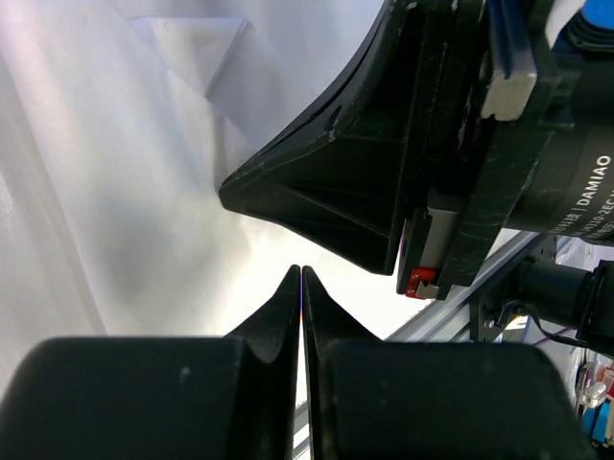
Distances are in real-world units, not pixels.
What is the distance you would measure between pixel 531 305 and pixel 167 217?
14.92 inches

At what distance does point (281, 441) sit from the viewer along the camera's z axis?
0.231 ft

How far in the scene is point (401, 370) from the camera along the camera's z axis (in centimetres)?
3.3

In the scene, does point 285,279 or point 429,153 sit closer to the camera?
point 429,153

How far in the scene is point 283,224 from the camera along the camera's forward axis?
0.164 m

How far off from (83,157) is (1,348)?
0.072 m

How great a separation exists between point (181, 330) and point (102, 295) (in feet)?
0.128

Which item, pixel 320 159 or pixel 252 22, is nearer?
pixel 320 159

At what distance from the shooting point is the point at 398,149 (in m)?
0.110

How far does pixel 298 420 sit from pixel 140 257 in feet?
0.481

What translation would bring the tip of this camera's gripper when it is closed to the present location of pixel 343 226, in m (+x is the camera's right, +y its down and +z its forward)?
(0.018, -0.020, 0.005)

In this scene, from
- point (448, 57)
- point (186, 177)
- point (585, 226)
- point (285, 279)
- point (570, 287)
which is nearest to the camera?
point (448, 57)

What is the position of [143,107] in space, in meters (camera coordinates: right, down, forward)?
(-0.064, -0.048, 0.145)

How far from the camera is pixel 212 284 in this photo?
17.8cm

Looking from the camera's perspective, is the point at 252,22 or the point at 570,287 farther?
the point at 570,287

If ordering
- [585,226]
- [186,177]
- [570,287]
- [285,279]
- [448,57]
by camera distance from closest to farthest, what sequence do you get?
[448,57] < [585,226] < [285,279] < [186,177] < [570,287]

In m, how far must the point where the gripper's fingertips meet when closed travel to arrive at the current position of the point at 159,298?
0.063

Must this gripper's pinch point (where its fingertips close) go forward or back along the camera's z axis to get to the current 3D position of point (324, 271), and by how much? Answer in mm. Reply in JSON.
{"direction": "forward", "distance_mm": 77}

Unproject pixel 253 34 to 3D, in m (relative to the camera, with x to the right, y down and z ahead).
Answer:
(-0.025, -0.090, 0.170)

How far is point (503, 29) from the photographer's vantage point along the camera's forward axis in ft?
0.233

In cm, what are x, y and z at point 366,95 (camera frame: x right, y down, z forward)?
(1.4, -3.4, 9.3)

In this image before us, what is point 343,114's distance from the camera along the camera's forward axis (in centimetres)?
10.1

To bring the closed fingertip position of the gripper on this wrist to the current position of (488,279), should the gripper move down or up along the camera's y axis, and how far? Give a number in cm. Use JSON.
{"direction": "down", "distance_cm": 2.9}

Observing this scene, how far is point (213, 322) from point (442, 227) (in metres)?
0.121

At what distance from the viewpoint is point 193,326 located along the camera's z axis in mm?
175

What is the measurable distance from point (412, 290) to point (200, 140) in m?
0.107

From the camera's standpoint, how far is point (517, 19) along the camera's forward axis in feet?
0.237
